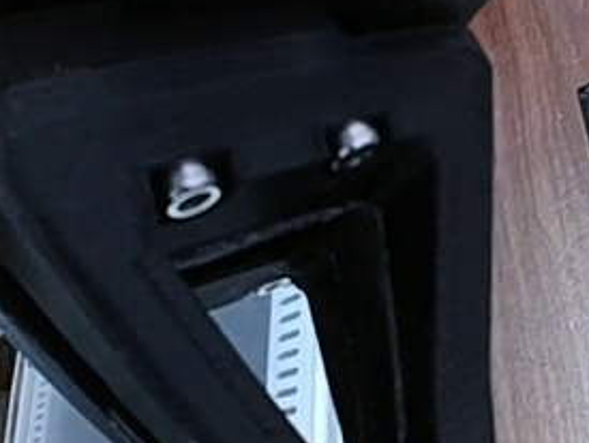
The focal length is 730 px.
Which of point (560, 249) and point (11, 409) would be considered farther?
point (11, 409)

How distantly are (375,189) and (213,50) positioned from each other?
0.032 metres

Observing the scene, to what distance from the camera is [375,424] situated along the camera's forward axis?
10.0cm

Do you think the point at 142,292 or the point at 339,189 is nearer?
the point at 142,292

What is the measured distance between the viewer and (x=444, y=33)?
88mm

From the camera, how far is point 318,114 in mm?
79

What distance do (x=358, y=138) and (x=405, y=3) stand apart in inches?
0.66

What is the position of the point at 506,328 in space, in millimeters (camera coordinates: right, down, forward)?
(90, 46, 299)

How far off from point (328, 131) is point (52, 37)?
0.032 meters

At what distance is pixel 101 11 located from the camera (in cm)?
7.2

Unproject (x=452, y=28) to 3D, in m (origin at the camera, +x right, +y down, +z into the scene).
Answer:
(0.020, -0.025, 0.090)

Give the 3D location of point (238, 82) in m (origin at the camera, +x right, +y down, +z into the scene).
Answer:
(-0.006, -0.014, 0.073)

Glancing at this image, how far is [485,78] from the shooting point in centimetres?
8.9

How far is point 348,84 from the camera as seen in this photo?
0.080 meters

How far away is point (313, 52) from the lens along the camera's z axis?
0.258 ft

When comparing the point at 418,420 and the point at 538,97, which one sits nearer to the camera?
the point at 418,420

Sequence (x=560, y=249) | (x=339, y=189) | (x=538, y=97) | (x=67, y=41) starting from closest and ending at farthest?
(x=67, y=41) → (x=339, y=189) → (x=560, y=249) → (x=538, y=97)

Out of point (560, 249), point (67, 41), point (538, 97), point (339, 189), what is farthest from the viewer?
point (538, 97)

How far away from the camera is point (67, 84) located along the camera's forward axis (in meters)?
0.067

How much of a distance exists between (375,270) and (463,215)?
17 mm

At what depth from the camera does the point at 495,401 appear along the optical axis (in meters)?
0.289

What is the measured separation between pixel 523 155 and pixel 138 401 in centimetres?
28.6

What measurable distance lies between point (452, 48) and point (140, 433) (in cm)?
6.3
